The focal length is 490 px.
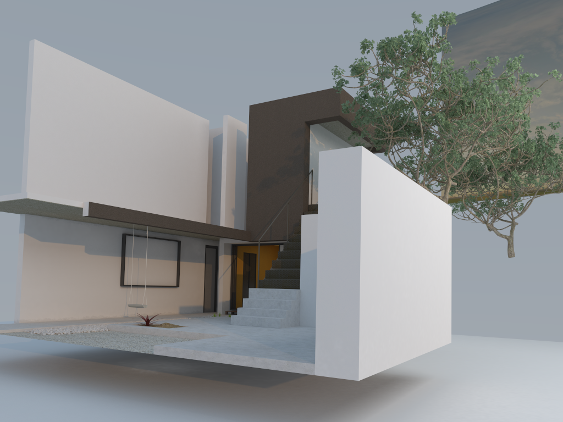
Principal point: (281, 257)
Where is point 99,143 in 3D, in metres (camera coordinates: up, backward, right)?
(2.63, -11.29, -4.24)

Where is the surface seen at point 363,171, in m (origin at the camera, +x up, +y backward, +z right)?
(0.87, -4.96, 0.84)

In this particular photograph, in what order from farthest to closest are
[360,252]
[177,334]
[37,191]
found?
[37,191]
[177,334]
[360,252]

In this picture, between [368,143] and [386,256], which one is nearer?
[386,256]

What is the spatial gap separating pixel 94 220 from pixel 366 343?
7569mm

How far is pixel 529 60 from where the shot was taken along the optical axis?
20.5m

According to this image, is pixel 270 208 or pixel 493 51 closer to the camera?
pixel 270 208

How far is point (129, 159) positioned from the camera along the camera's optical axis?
39.5 ft

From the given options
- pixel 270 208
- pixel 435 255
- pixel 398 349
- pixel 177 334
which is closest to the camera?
pixel 398 349

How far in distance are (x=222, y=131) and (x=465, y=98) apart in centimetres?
823

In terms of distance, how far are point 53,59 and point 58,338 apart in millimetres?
6222

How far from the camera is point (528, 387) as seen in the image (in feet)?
25.8

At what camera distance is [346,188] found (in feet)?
16.4

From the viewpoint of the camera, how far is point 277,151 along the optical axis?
12817mm

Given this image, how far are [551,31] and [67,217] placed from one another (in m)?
20.2

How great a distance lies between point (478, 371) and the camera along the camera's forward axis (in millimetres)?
9332

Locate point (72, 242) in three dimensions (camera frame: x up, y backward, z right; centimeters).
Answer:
(33, -1067, -459)

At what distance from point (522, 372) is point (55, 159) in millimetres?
10422

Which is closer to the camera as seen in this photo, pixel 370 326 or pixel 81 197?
pixel 370 326

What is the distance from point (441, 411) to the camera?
6.22 metres

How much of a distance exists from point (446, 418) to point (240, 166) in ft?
34.5

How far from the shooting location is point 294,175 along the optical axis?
12.5 meters

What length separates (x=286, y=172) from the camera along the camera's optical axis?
12.6 m
